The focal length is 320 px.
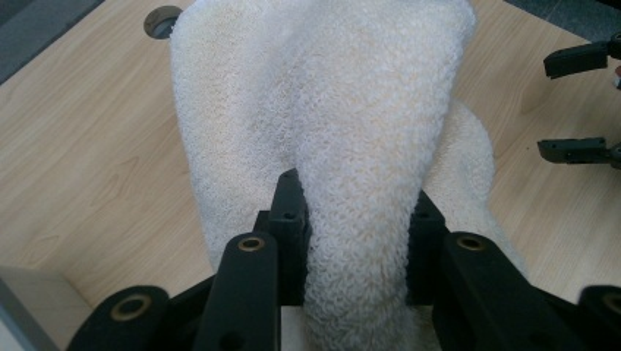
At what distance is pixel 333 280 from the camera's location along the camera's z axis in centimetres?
7.5

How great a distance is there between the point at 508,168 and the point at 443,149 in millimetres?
234

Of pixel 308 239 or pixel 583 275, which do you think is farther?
pixel 583 275

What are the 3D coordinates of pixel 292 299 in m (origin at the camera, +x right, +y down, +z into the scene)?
(-0.005, 0.031, 0.080)

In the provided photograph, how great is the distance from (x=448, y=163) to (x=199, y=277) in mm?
239

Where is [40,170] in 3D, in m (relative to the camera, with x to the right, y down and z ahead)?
(-0.267, -0.005, 0.311)

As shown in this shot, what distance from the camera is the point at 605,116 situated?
306mm

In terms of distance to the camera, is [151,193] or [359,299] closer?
[359,299]

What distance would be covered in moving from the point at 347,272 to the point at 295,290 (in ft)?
0.05

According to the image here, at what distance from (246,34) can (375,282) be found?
0.10 m

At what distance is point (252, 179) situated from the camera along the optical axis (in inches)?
4.43

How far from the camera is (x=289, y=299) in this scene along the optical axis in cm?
8.0

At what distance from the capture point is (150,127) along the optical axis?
1.052 ft

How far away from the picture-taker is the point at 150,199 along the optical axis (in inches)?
11.69

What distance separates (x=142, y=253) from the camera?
28.1 centimetres

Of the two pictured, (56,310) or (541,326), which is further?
(56,310)

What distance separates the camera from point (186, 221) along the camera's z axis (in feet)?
0.95

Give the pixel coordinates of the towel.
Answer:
[359, 146]
